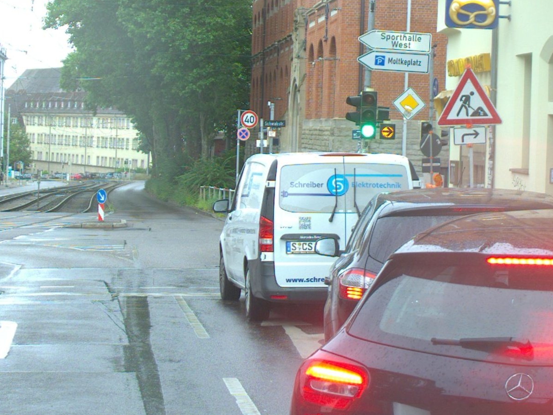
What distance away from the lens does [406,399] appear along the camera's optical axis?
4.59 meters

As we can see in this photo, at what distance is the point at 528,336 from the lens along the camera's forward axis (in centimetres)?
436

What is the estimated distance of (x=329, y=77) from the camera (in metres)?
60.4

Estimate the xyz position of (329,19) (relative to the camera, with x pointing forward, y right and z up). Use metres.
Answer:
(61.69, 2.07, 7.31)

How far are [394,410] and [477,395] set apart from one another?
0.95 ft

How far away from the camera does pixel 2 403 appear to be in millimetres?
10719

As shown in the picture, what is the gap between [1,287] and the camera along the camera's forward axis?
2236 cm

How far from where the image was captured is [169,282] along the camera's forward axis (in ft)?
77.6

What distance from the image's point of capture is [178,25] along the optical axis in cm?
7519

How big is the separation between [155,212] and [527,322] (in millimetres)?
41329

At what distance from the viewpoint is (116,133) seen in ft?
148

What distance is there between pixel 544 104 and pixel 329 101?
112ft

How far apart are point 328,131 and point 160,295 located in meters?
38.7

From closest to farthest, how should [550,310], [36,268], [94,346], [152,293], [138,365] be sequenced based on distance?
1. [550,310]
2. [138,365]
3. [94,346]
4. [152,293]
5. [36,268]

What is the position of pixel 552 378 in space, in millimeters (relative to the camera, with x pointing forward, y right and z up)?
(4387, 763, -470)

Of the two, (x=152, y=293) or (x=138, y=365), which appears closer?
(x=138, y=365)

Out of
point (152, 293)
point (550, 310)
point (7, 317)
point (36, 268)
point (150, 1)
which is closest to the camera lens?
point (550, 310)

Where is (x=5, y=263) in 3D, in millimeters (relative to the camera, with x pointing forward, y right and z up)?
(27606, -4766, -979)

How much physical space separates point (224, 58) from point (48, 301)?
58952mm

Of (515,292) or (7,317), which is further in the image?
(7,317)

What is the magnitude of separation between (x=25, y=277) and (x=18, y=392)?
13350mm

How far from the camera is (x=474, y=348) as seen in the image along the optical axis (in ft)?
14.9

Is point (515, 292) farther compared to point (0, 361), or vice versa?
point (0, 361)
